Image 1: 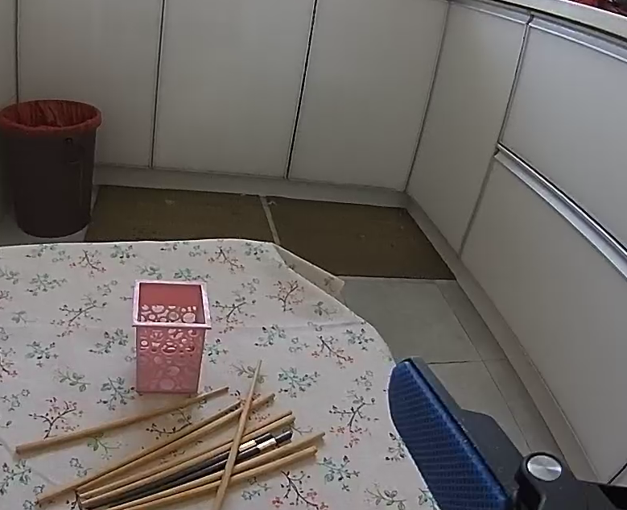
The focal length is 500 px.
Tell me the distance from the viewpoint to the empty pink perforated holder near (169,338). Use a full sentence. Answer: From the lens, the empty pink perforated holder near (169,338) is about 46.8cm away.
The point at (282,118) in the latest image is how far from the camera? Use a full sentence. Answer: From where the picture was taken, the point at (282,118) in the latest image is about 138.6cm away.
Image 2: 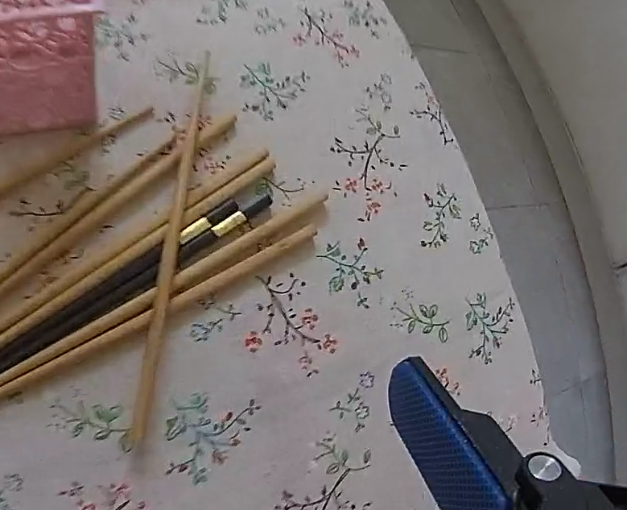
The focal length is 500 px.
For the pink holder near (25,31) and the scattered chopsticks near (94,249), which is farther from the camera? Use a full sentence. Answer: Measured from the camera, the farther of the pink holder near (25,31) and the scattered chopsticks near (94,249) is the scattered chopsticks.
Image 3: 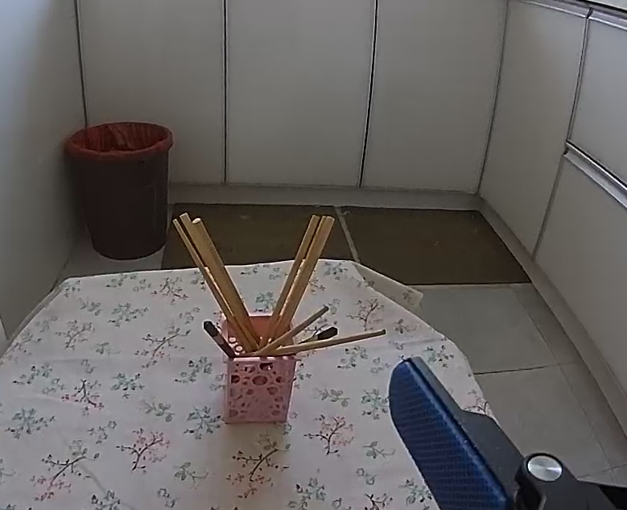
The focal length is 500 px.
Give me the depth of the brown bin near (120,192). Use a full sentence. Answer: The z-distance from the camera to the brown bin near (120,192) is 110.4cm.
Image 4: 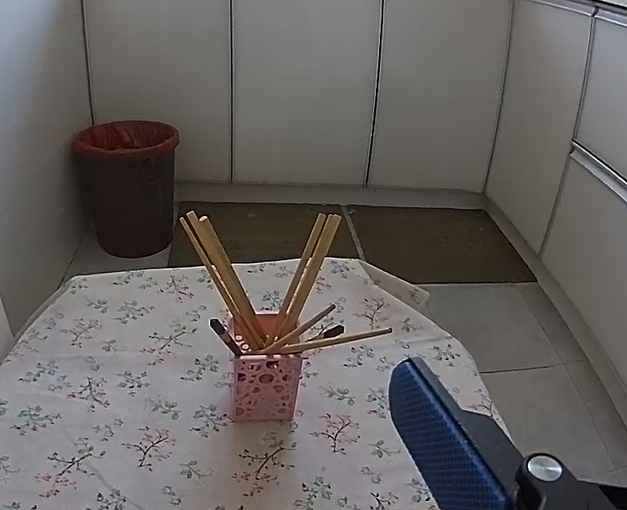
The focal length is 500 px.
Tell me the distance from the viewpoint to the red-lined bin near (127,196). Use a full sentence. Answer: The camera sees the red-lined bin near (127,196) at a depth of 111.9cm.
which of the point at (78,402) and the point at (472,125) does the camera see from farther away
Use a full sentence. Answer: Between the point at (78,402) and the point at (472,125), the object deeper in the scene is the point at (472,125).
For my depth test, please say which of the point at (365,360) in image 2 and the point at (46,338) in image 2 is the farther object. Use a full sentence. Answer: When the point at (365,360) in image 2 and the point at (46,338) in image 2 are compared by camera distance, the farther is the point at (365,360) in image 2.
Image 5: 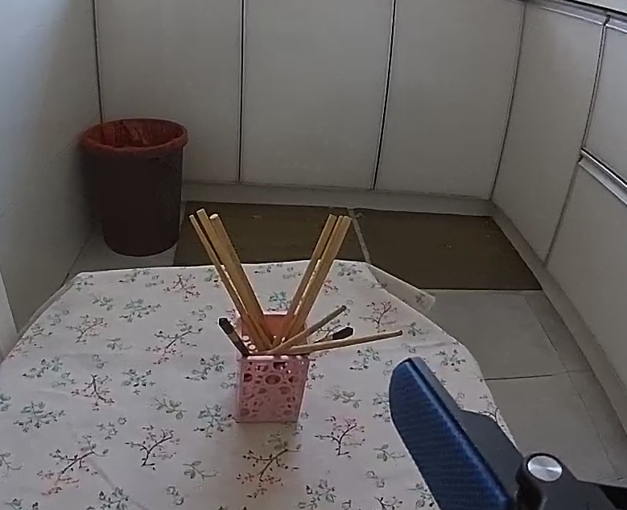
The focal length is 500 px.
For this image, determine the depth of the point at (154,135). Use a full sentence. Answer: Relative to the camera, the point at (154,135) sits at a depth of 125.2cm.
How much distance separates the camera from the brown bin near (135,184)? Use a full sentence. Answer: The estimated depth of the brown bin near (135,184) from the camera is 110.4cm.
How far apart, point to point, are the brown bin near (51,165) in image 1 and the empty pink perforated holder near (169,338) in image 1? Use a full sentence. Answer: distance from the brown bin near (51,165) in image 1 to the empty pink perforated holder near (169,338) in image 1 is roughly 77.2cm
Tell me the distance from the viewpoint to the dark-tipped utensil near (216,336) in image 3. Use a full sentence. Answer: In camera coordinates, the dark-tipped utensil near (216,336) in image 3 has a depth of 49.1cm.
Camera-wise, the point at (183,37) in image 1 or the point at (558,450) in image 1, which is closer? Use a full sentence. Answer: Looking at the point at (183,37) in image 1 and the point at (558,450) in image 1, the camera sits closer to the point at (558,450) in image 1.
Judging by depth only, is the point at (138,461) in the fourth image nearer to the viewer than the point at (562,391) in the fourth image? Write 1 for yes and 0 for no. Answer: 1
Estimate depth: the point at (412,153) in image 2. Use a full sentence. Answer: From the lens, the point at (412,153) in image 2 is about 34.4cm away.
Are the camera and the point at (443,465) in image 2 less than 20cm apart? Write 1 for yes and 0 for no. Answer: 1
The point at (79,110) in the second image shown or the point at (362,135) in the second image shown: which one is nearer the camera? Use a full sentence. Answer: Looking at the point at (79,110) in the second image shown and the point at (362,135) in the second image shown, what sits nearer the lens is the point at (79,110) in the second image shown.
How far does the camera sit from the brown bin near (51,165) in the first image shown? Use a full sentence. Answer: Along the camera's viewing axis, the brown bin near (51,165) in the first image shown is 101.5cm out.
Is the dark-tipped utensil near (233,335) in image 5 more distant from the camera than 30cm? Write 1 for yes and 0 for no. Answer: 1
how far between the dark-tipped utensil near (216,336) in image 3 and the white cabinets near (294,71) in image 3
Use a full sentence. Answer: The distance from the dark-tipped utensil near (216,336) in image 3 to the white cabinets near (294,71) in image 3 is 97.6cm.
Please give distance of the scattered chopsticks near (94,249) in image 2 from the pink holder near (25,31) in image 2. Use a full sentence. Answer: As the crow flies, the scattered chopsticks near (94,249) in image 2 to the pink holder near (25,31) in image 2 is 11.9cm.
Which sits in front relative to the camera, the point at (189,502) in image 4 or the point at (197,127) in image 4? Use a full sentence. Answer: Of the point at (189,502) in image 4 and the point at (197,127) in image 4, the camera is closer to the point at (189,502) in image 4.
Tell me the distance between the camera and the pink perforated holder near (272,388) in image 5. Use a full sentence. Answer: From where the picture was taken, the pink perforated holder near (272,388) in image 5 is about 50.2cm away.
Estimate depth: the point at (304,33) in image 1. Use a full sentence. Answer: Seen from the camera, the point at (304,33) in image 1 lies at a depth of 126.2cm.
